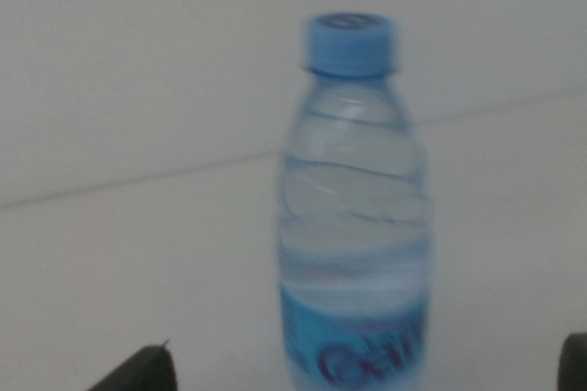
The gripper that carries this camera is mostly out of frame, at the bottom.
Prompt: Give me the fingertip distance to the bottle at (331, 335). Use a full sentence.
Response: The bottle at (331, 335) is located 13.1 centimeters from the end effector's fingertips.

